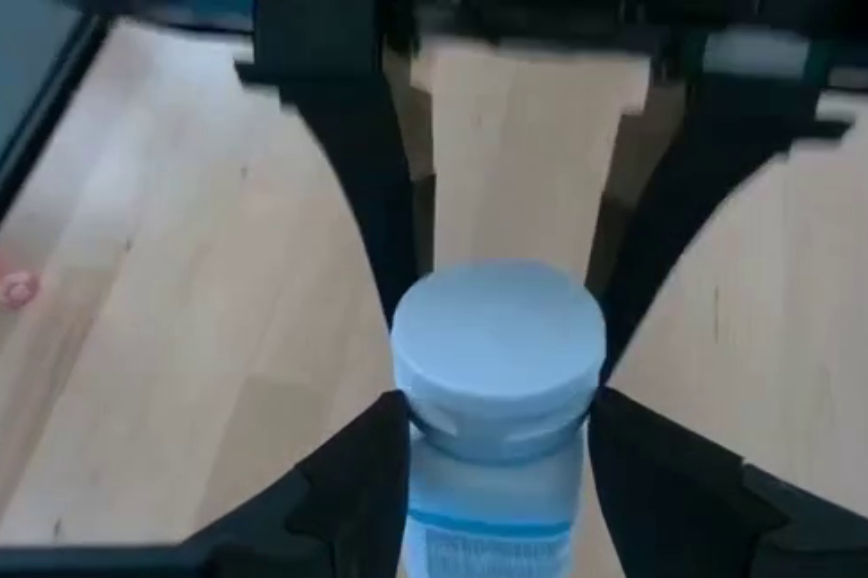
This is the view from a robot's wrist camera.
Tell me the end-effector-frame translation to the cap at column 498, row 340.
0.3cm to the left, 1.9cm up and 0.7cm back, gripper frame.
how much to move the arm left or right and up or down so it lines up with the label at column 482, row 555
Move the gripper 0.5cm to the left and 2.2cm down.
